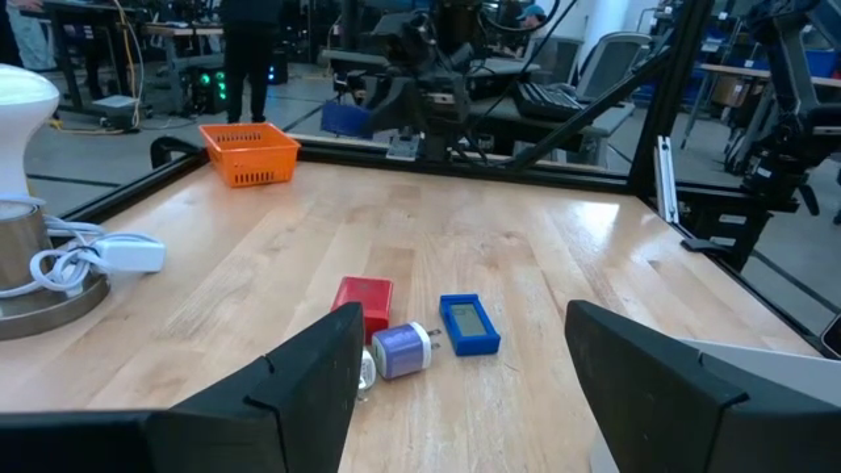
Tell the distance of the fingers tips to the red block at [360, 289]. I need it in millimetres. Digits only.
=> 256
